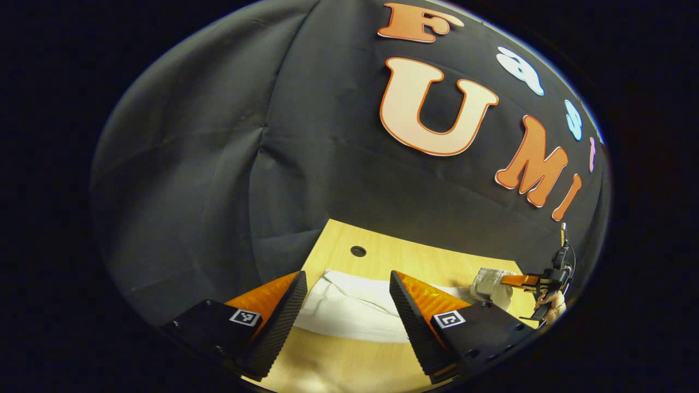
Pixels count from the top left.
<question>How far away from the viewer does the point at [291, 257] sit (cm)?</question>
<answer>Approximately 66.4 cm.</answer>
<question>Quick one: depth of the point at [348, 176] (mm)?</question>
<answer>About 559 mm from the camera.</answer>
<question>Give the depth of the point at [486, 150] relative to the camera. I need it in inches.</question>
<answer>Its depth is about 15.1 in.</answer>
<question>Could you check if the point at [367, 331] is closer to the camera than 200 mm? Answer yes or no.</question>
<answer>No.</answer>
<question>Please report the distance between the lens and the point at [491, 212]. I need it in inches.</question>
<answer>About 19.4 in from the camera.</answer>
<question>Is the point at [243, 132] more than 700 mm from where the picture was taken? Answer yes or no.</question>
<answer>No.</answer>
